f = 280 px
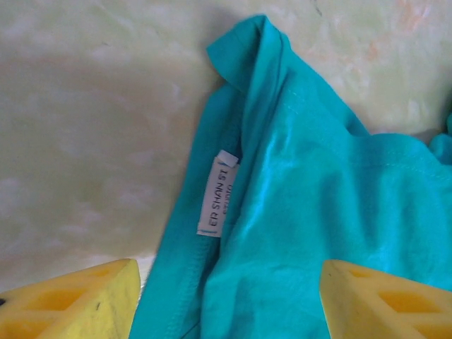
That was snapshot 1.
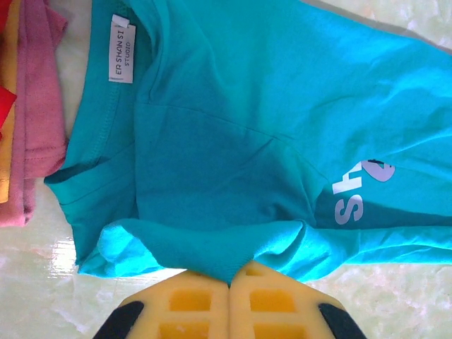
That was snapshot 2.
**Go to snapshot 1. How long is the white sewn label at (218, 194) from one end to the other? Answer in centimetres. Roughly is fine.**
4 centimeters

